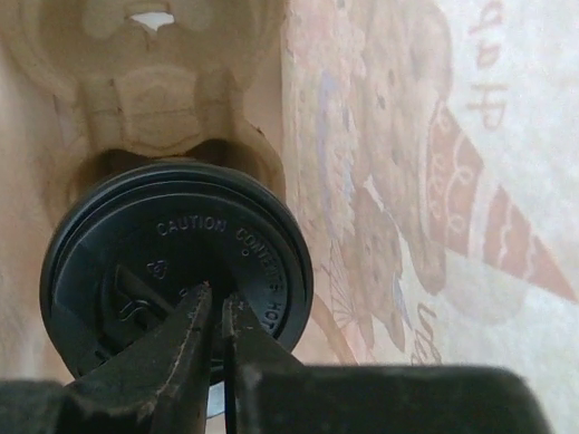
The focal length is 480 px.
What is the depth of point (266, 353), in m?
0.092
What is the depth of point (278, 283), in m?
0.148
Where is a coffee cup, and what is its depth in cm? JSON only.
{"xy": [148, 241], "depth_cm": 14.2}
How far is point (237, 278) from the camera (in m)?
0.147
